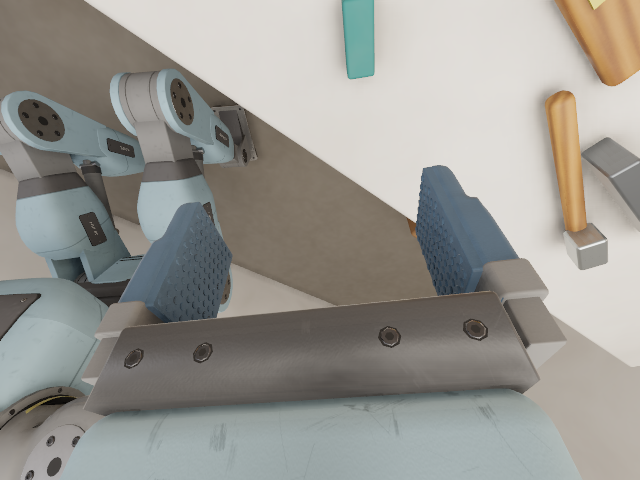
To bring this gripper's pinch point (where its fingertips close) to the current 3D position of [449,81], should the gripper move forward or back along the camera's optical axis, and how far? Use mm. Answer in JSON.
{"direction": "forward", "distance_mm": 162}

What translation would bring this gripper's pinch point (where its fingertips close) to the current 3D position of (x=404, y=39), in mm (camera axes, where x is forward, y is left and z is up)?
(136, -84, 182)

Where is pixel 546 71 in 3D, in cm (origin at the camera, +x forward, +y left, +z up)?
(28.4, -23.1, 17.2)

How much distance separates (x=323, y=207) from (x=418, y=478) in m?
1.368

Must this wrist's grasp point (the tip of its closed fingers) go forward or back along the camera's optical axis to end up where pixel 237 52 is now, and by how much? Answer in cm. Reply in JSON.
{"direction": "forward", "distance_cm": 14.7}

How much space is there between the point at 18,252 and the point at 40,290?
44.26 inches

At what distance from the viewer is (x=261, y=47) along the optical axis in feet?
0.900

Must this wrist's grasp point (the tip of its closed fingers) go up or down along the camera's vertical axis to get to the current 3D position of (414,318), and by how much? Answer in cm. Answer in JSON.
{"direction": "down", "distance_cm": 2.8}

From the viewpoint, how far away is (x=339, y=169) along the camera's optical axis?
0.374 metres

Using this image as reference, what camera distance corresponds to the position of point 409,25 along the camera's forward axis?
259mm

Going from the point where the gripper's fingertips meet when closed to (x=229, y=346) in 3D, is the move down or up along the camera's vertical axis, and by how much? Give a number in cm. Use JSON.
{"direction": "down", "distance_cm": 3.6}

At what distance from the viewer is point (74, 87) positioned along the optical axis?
1.010 meters

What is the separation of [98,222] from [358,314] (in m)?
0.902

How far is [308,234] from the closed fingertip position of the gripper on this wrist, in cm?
141.1

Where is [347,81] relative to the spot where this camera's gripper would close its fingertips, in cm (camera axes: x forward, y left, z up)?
(16.4, -3.2, 15.7)

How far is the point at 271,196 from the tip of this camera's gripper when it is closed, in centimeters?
126.0

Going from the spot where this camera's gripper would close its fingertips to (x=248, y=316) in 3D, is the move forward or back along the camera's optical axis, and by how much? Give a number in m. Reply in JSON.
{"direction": "back", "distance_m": 0.061}

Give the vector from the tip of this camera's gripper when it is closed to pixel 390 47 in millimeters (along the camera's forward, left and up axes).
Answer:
(141, -72, 177)

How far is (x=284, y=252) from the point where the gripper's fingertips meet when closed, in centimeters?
154.3

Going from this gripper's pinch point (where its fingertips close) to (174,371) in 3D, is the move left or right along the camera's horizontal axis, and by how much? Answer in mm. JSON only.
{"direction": "left", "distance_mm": 30}
